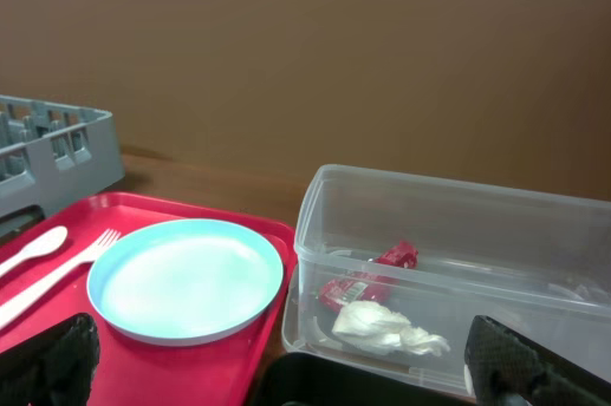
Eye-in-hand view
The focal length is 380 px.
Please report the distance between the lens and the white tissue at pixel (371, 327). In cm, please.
Roughly 29.5 centimeters.
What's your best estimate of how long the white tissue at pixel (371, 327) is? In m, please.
Best guess, 0.077 meters.
